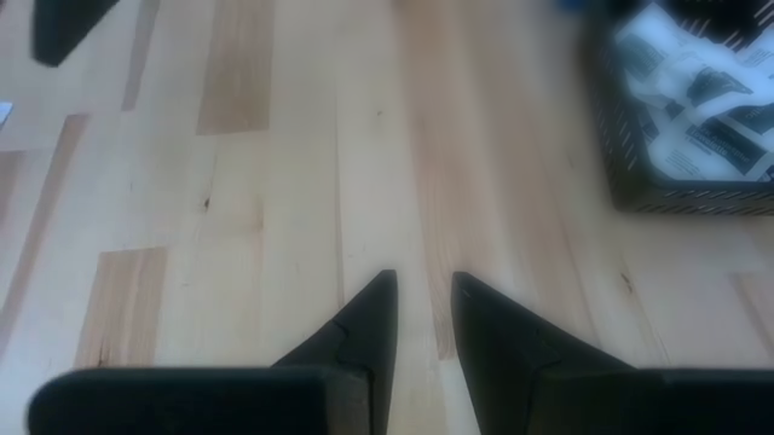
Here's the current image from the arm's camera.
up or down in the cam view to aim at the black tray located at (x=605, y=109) up
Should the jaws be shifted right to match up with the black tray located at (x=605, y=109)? yes
